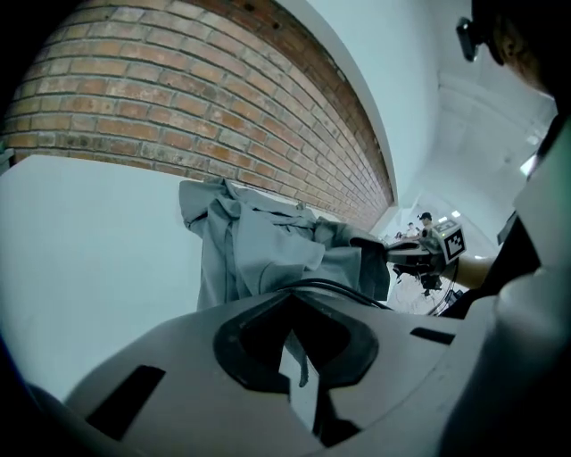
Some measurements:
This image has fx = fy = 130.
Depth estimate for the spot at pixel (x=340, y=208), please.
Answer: Its depth is about 47.1 inches.
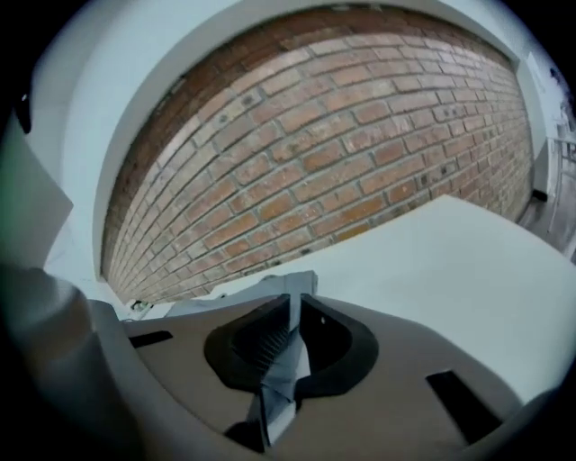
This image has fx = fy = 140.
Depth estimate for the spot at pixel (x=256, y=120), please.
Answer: Its depth is about 11.6 inches.
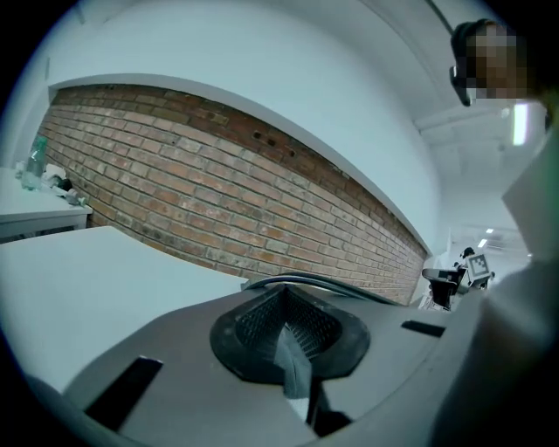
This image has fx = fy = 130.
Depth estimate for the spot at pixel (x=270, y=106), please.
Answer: Its depth is about 16.8 inches.
